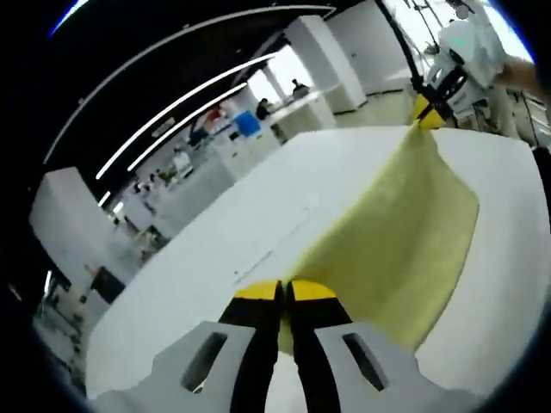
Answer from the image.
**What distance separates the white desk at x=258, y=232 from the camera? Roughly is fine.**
Roughly 50 centimeters from the viewpoint.

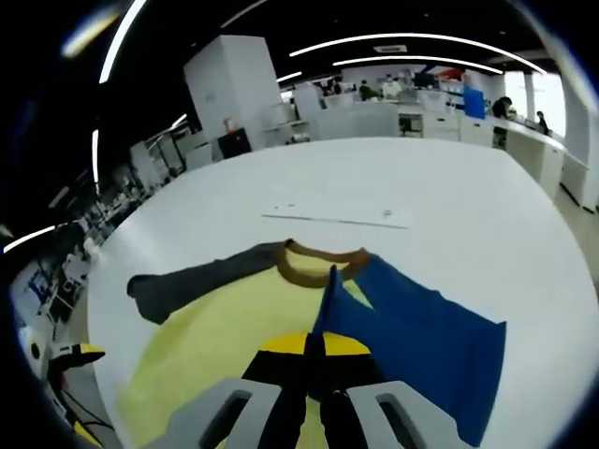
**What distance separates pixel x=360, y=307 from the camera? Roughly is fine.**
Roughly 18 centimeters from the viewpoint.

